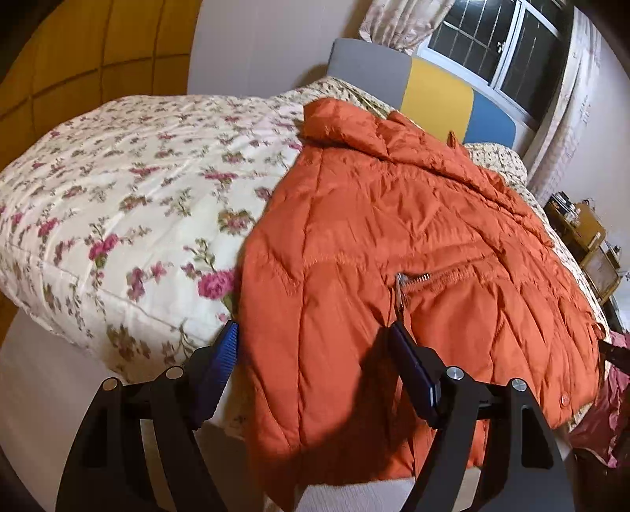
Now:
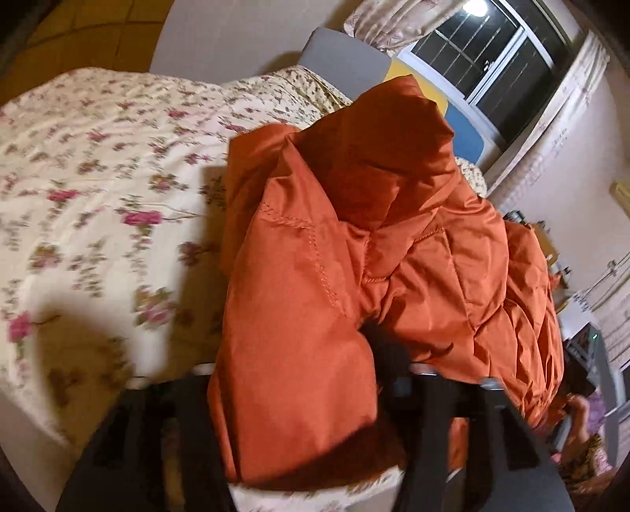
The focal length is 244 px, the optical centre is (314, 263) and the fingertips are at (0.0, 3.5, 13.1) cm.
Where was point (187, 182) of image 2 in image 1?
[253, 157]
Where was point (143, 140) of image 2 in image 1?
[208, 136]
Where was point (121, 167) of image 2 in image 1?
[194, 151]
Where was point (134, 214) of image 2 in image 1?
[213, 174]
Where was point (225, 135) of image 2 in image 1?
[277, 129]
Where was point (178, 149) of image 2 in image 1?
[241, 138]
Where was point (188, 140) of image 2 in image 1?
[248, 133]
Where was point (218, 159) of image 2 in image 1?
[276, 143]
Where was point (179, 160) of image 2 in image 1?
[244, 145]
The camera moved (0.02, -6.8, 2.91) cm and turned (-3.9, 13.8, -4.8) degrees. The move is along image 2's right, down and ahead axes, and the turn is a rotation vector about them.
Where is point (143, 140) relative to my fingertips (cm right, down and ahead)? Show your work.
In image 1: (208, 136)
Lens distortion: large, but it has little effect on this depth
With the camera's turn undone = (208, 136) rotated by (3.9, -13.8, 4.8) degrees = (136, 80)
Shift in y = 80 - 140 = -60 px
Pixels from centre = 80 - 263 = -183 px
Depth = (focal length * move down - pixels from centre * move ahead) / shift = (244 * (-6.8) - (-183) * 2.91) / (-60) = (-1659.2 - (-532.53)) / (-60) = -1126.67 / (-60) = 18.8 cm
Right of the camera ~ -18.4 cm
Down from the camera ~ -13.2 cm
Offset = (right, down, depth) - fingertips = (-18.4, -13.2, 18.8) - (0.0, 3.5, 13.1) = (-18.4, -16.7, 5.7) cm
Would the fingertips close on that exact spot? no
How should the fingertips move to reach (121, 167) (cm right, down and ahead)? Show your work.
In image 1: (194, 151)
Lens distortion: large, but it has little effect on this depth
With the camera's turn undone = (194, 151) rotated by (3.9, -13.8, 4.8) degrees = (116, 94)
Shift in y = 94 - 167 = -73 px
Pixels from centre = 94 - 263 = -169 px
Depth = (focal length * move down - pixels from centre * move ahead) / shift = (244 * (-6.8) - (-169) * 2.91) / (-73) = (-1659.2 - (-491.79)) / (-73) = -1167.41 / (-73) = 16.0 cm
Right of the camera ~ -18.1 cm
Down from the camera ~ -9.0 cm
Offset = (right, down, depth) - fingertips = (-18.1, -9.0, 16.0) - (0.0, 3.5, 13.1) = (-18.1, -12.5, 2.9) cm
Would the fingertips close on that exact spot? no
